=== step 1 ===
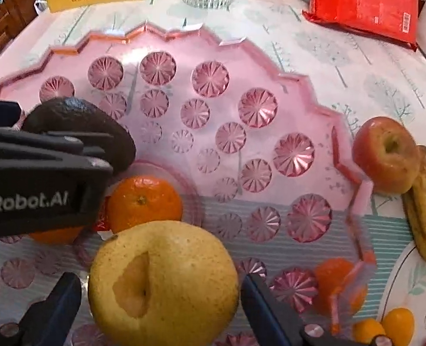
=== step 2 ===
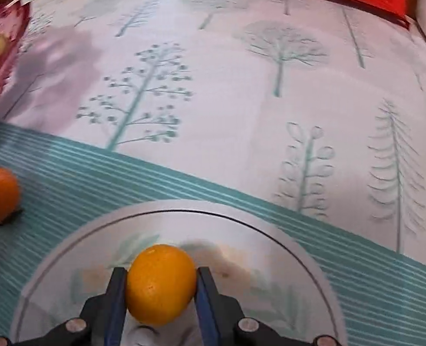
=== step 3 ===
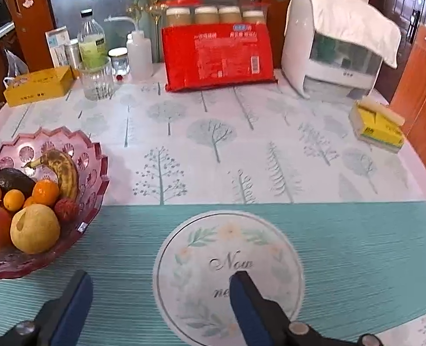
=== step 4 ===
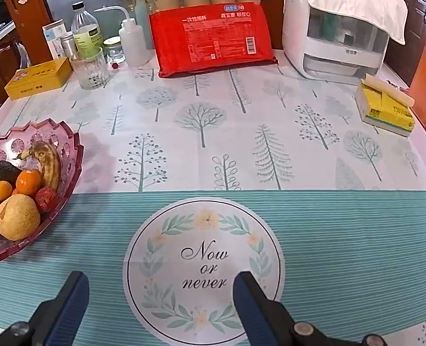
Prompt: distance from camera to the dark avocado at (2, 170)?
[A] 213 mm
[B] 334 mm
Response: B

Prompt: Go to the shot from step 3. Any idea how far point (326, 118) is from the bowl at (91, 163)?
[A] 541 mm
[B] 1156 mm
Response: A

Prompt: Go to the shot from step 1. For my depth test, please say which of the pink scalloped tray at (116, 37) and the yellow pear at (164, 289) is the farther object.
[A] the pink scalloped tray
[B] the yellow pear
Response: A

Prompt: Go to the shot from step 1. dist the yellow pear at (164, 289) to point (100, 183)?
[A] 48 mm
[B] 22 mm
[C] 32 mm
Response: A

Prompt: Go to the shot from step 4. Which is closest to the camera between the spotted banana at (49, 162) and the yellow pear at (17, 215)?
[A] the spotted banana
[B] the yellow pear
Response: B

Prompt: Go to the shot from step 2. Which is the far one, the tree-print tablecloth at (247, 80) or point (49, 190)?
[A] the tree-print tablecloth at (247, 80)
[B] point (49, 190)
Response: A

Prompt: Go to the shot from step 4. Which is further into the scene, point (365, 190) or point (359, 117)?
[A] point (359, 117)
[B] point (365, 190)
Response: A

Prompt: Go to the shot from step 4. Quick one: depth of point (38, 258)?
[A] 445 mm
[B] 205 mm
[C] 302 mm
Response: C

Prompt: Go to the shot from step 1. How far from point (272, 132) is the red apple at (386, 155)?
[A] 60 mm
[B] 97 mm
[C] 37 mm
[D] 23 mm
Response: B

